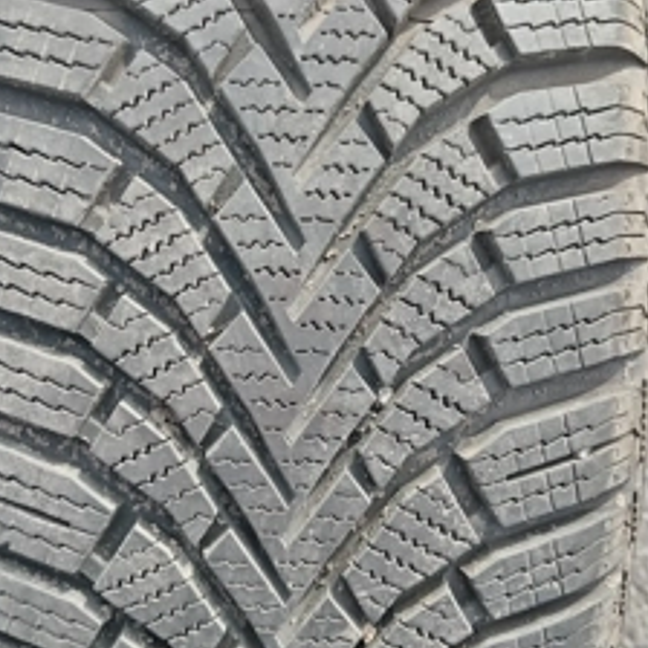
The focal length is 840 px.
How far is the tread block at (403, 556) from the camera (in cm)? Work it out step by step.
Endpoints: (349, 588), (458, 504)
Real span ~ 3.5 cm
Span in pixels = sqrt((458 - 349)**2 + (588 - 504)**2) = 138 px
Depth = focal length * real span / span in pixels = 840 * 3.5 / 138 = 21.3 cm
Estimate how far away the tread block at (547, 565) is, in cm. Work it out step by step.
Endpoints: (477, 594), (628, 529)
Real span ~ 4.3 cm
Span in pixels = sqrt((628 - 477)**2 + (594 - 529)**2) = 164 px
Depth = focal length * real span / span in pixels = 840 * 4.3 / 164 = 22.0 cm
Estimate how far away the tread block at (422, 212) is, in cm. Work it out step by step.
Endpoints: (365, 247), (480, 155)
Real span ~ 3.2 cm
Span in pixels = sqrt((480 - 365)**2 + (247 - 155)**2) = 147 px
Depth = focal length * real span / span in pixels = 840 * 3.2 / 147 = 18.3 cm
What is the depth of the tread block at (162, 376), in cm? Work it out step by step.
Endpoints: (91, 311), (212, 423)
Real span ~ 3.6 cm
Span in pixels = sqrt((212 - 91)**2 + (423 - 311)**2) = 165 px
Depth = focal length * real span / span in pixels = 840 * 3.6 / 165 = 18.3 cm
